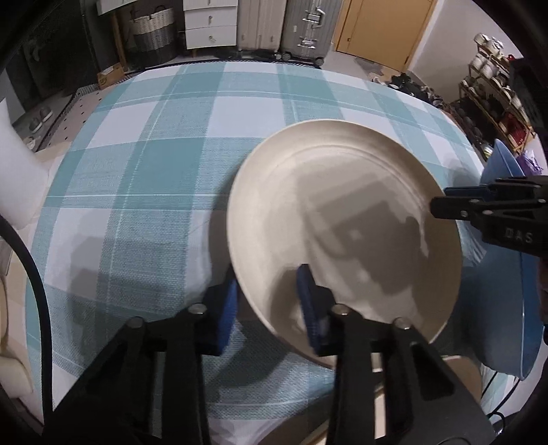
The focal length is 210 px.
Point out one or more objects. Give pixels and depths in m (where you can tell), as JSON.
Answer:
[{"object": "cream plate", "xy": [342, 225], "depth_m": 0.165}, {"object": "tabletop stand suitcases", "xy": [301, 27]}]

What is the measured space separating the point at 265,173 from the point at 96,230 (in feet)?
0.532

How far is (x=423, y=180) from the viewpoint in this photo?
17.8 centimetres

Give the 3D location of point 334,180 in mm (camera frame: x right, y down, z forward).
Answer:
(60, -30, 181)

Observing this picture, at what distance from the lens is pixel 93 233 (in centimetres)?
14.0

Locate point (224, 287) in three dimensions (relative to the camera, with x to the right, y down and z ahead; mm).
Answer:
(-21, 36, 95)

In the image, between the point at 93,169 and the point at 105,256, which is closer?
the point at 105,256

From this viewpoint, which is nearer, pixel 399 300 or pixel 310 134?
pixel 399 300

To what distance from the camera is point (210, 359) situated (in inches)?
4.47

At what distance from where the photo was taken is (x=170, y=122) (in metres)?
0.209

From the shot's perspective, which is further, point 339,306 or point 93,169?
point 93,169

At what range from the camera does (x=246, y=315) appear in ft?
0.434

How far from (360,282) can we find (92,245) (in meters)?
0.229

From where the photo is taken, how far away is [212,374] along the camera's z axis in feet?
0.355

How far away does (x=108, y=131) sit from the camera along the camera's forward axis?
197mm

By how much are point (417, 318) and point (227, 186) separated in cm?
20.3

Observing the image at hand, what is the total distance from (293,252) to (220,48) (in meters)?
1.967

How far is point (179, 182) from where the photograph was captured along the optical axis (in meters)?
0.173
